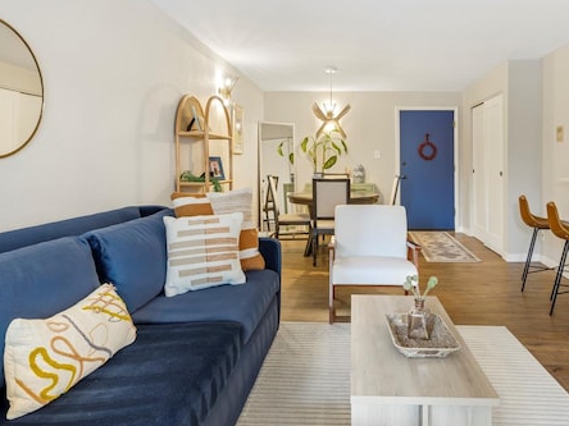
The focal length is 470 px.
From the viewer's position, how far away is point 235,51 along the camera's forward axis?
4810 mm

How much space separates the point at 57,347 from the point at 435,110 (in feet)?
22.5

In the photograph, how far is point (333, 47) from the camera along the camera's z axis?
453 cm

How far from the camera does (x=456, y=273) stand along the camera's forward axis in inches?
180

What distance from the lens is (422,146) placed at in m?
7.25

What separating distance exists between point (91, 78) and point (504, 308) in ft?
10.4

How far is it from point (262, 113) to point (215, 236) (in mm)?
5065

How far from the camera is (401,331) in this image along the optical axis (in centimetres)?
182

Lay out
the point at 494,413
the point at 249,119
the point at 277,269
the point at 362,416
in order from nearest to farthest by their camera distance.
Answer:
the point at 362,416
the point at 494,413
the point at 277,269
the point at 249,119

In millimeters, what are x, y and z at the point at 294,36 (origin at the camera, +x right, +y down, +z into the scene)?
(92, -1574, 4170)

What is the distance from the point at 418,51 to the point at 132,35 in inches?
112

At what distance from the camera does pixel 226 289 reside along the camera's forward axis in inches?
93.5

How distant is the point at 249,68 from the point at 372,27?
7.03 ft

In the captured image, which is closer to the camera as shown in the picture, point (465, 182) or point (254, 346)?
point (254, 346)

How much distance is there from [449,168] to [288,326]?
5085 millimetres

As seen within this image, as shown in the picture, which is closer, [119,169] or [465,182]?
[119,169]

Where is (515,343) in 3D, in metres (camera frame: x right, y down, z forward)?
(1.41, 0.80, 2.74)

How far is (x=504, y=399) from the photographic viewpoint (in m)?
2.08

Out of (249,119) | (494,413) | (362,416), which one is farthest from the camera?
(249,119)

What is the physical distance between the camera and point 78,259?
5.78ft

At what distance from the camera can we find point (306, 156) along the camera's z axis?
733 cm

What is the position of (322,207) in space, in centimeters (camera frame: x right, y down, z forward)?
(41, -5, 492)

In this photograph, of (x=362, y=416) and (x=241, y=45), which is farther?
(x=241, y=45)
